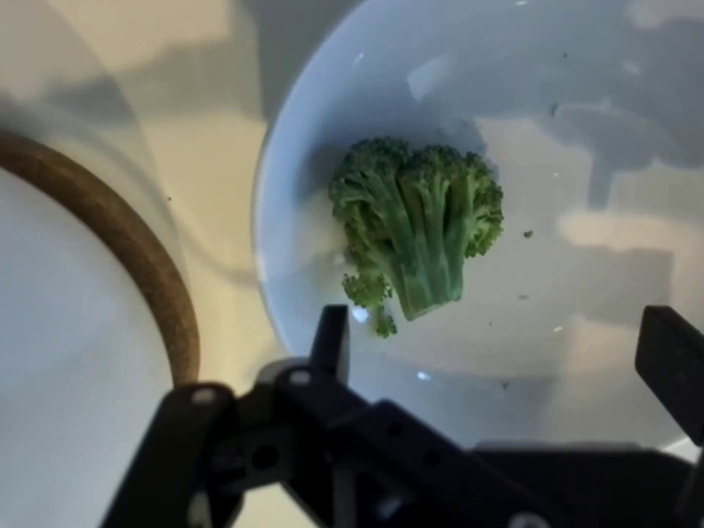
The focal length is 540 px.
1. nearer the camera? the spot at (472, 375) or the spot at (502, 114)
the spot at (502, 114)
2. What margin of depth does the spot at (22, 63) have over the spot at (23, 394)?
0.067 m
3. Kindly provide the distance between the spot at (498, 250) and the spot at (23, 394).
0.163 m
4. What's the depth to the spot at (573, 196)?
0.203 m
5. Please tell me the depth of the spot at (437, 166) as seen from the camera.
0.183 m
